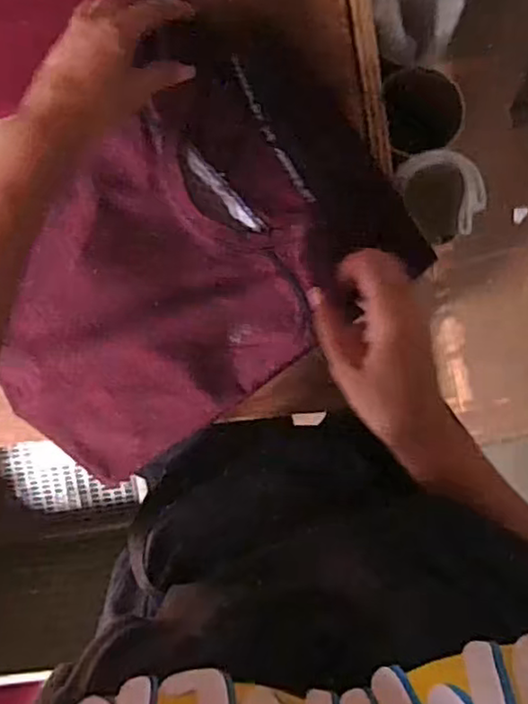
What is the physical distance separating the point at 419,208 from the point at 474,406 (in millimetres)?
826

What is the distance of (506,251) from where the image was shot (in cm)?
124.0

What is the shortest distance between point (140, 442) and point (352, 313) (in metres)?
0.22

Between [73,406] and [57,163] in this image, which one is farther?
[73,406]

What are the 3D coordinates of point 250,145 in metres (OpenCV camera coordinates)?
(-0.010, -0.157, 0.469)

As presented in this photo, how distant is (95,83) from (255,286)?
18.9 cm

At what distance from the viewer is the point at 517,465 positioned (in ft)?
4.32

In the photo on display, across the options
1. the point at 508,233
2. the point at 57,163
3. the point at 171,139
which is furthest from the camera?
the point at 508,233

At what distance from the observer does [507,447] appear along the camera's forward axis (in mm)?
1310

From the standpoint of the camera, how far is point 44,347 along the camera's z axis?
19.86 inches

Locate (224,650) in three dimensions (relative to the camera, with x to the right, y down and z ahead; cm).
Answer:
(-1.5, 11.0, 25.8)

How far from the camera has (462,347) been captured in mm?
1288

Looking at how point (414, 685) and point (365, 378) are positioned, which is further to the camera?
point (365, 378)

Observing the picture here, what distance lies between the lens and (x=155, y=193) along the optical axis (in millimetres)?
483

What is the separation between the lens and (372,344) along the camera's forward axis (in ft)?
1.28

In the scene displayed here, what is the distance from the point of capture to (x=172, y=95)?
458 mm

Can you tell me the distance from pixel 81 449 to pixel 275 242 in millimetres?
226

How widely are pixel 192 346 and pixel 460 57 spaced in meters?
0.99

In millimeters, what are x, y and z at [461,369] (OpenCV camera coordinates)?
(398, 28, 1297)

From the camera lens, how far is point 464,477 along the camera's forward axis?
386mm

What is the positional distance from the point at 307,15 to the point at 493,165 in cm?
85.9

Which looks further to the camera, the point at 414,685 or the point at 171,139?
the point at 171,139

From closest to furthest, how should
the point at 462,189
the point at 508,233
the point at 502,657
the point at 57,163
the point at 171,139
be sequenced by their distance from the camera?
1. the point at 502,657
2. the point at 57,163
3. the point at 171,139
4. the point at 462,189
5. the point at 508,233
